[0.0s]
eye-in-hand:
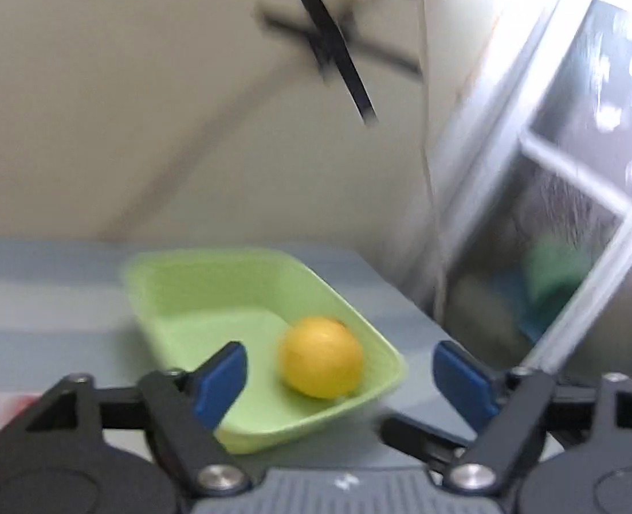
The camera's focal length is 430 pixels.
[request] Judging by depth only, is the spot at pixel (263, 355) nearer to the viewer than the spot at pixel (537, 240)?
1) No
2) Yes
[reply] 2
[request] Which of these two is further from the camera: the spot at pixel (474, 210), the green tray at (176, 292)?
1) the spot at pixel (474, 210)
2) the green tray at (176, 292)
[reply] 1
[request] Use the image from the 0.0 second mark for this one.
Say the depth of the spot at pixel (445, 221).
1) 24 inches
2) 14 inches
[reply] 1
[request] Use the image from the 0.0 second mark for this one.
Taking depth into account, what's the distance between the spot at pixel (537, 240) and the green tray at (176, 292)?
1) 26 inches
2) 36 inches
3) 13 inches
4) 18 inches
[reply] 4
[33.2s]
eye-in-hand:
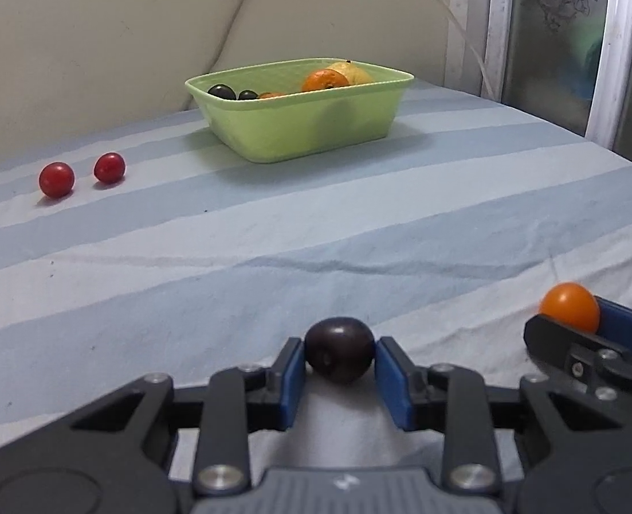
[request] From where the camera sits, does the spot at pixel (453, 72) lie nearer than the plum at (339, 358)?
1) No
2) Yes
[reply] 1
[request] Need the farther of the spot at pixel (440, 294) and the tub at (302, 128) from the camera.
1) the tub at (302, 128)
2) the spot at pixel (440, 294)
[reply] 1
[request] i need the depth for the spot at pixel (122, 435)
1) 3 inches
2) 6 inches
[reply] 1
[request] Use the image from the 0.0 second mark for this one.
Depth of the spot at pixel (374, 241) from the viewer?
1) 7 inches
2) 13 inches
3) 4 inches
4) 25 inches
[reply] 4
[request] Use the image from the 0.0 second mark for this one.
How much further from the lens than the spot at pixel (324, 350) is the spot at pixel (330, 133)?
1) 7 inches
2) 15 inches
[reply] 1
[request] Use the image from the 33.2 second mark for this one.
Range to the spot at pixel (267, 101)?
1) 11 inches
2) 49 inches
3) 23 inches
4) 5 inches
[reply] 1
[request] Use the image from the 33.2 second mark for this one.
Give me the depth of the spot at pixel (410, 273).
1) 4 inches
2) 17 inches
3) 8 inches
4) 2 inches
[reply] 3
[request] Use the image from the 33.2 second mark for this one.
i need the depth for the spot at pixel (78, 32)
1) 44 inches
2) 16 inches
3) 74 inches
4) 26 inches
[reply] 2
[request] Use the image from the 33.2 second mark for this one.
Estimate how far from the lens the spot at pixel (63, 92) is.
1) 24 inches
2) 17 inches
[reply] 2
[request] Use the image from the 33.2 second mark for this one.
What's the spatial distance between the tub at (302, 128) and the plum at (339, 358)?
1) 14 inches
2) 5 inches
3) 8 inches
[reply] 3
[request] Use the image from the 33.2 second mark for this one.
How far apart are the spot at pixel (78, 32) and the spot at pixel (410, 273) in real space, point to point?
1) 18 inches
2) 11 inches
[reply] 1
